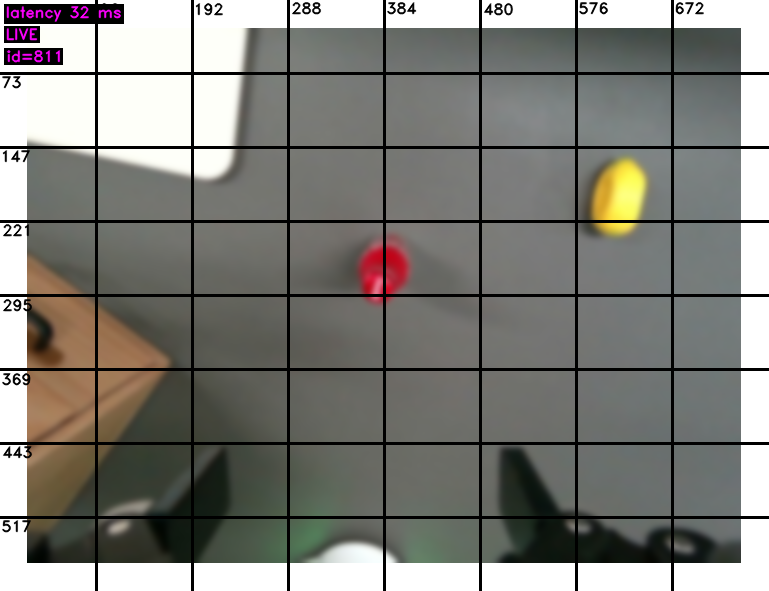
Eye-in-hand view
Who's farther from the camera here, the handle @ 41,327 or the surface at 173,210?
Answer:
surface at 173,210
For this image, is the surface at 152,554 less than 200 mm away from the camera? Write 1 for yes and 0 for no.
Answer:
1
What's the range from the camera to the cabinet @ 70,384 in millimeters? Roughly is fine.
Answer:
501
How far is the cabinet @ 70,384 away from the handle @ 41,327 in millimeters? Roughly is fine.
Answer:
68
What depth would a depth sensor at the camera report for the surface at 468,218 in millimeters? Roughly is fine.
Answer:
567
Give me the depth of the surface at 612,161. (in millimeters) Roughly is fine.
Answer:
538
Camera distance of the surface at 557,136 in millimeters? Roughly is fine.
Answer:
535
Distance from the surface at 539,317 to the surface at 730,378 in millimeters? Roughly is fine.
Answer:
269
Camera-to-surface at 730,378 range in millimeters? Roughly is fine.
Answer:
598
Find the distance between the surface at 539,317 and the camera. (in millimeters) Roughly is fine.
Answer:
594
